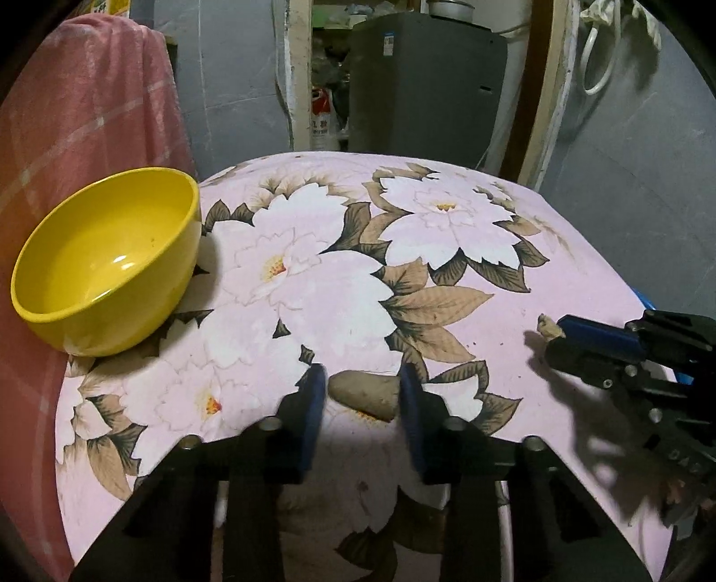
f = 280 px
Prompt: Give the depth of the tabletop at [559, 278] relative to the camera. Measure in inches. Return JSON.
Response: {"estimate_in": 6.0}

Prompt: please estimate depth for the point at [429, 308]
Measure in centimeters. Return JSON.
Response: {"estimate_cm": 14.5}

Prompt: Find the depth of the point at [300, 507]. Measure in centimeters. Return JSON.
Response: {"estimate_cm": 7.8}

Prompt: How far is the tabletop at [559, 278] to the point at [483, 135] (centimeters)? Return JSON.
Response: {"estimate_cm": 108.5}

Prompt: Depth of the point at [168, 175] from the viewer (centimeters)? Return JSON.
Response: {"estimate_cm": 13.7}

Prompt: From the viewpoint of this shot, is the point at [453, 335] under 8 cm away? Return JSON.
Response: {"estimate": false}

